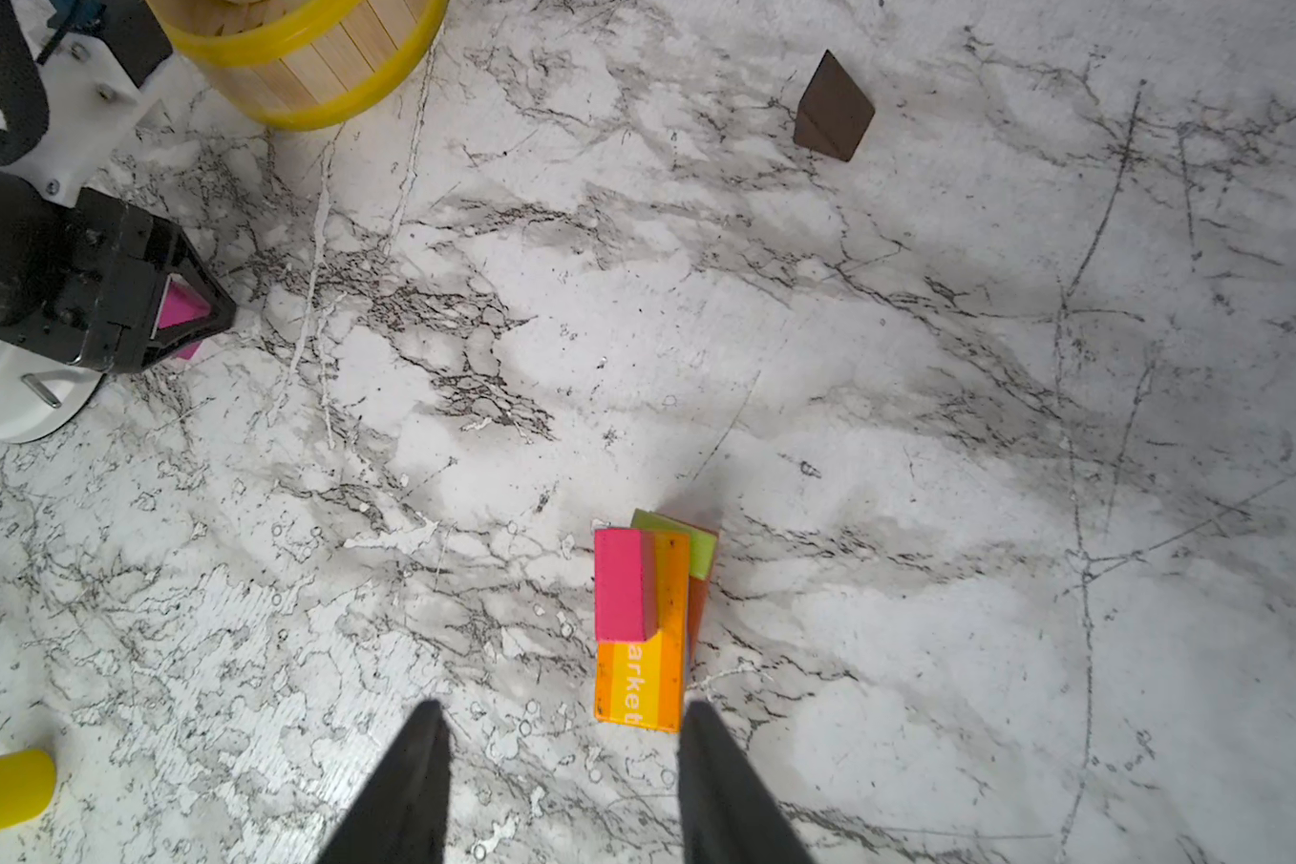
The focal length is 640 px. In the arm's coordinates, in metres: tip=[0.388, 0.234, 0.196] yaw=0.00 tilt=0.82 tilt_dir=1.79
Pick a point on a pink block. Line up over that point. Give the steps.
Pink block: at (620, 545)
Going straight down, the gripper lands at: (644, 664)
Offset right in the picture ~ -0.003 m
Offset up in the picture ~ 0.033 m
Picture right, in the arm's axes = (cos(yaw), sin(yaw)) = (cos(0.00), sin(0.00)) = (1.000, 0.000)
Picture up, in the arm's axes = (-sin(yaw), cos(yaw)) = (0.000, 1.000)
Move = offset right * picture right + offset up * picture up = -0.003 * (1.000, 0.000) + 0.033 * (0.000, 1.000) = (-0.003, 0.033) m
Target = tip + move = (0.388, 0.234) + (-0.003, 0.033) = (0.385, 0.267) m
Distance to move = sqrt((-0.003)**2 + 0.033**2) = 0.033 m
Already lined up (within 0.02 m)? 0.033 >= 0.02, so no
